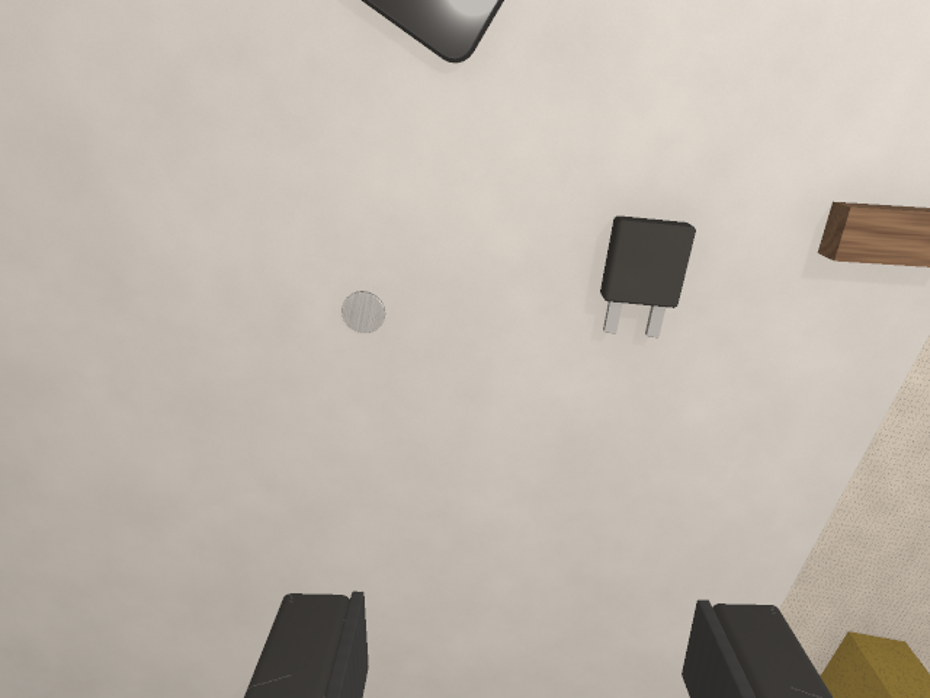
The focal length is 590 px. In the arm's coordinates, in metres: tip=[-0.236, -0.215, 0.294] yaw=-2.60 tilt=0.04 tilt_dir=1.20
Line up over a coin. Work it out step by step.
Coin: pixel (364, 311)
Spot straight below the gripper: (506, 295)
Error right in the picture ≈ -0.075 m
Error up in the picture ≈ -0.011 m
Picture right, in the arm's axes = (cos(yaw), sin(yaw)) = (cos(-2.60), sin(-2.60)) = (-0.857, -0.516)
Picture up, in the arm's axes = (-sin(yaw), cos(yaw)) = (0.516, -0.857)
Move = error right × picture right + error up × picture up = -0.075 × (-0.857, -0.516) + (-0.011) × (0.516, -0.857) = (0.059, 0.048) m
Target = tip + move = (-0.236, -0.215) + (0.059, 0.048) = (-0.177, -0.167) m
Distance to move = √(0.059² + 0.048²) = 0.076 m
Lined up before moving (within 0.02 m)? 0.076 ≥ 0.02, so no
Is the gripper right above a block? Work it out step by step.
Block: pixel (876, 234)
Spot straight below the gripper: (506, 295)
Error right in the picture ≈ 0.169 m
Error up in the picture ≈ 0.039 m
Picture right, in the arm's axes = (cos(yaw), sin(yaw)) = (cos(-2.60), sin(-2.60)) = (-0.857, -0.516)
Picture up, in the arm's axes = (-sin(yaw), cos(yaw)) = (0.516, -0.857)
Move = error right × picture right + error up × picture up = 0.169 × (-0.857, -0.516) + 0.039 × (0.516, -0.857) = (-0.125, -0.121) m
Target = tip + move = (-0.236, -0.215) + (-0.125, -0.121) = (-0.361, -0.336) m
Distance to move = √((-0.125)² + (-0.121)²) = 0.174 m
Lined up (within 0.02 m)? 0.174 ≥ 0.02, so no
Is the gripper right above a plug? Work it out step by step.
Plug: pixel (645, 268)
Spot straight below the gripper: (506, 295)
Error right in the picture ≈ 0.067 m
Error up in the picture ≈ 0.020 m
Picture right, in the arm's axes = (cos(yaw), sin(yaw)) = (cos(-2.60), sin(-2.60)) = (-0.857, -0.516)
Picture up, in the arm's axes = (-sin(yaw), cos(yaw)) = (0.516, -0.857)
Move = error right × picture right + error up × picture up = 0.067 × (-0.857, -0.516) + 0.020 × (0.516, -0.857) = (-0.047, -0.052) m
Target = tip + move = (-0.236, -0.215) + (-0.047, -0.052) = (-0.283, -0.267) m
Distance to move = √((-0.047)² + (-0.052)²) = 0.070 m
Lined up (within 0.02 m)? 0.070 ≥ 0.02, so no
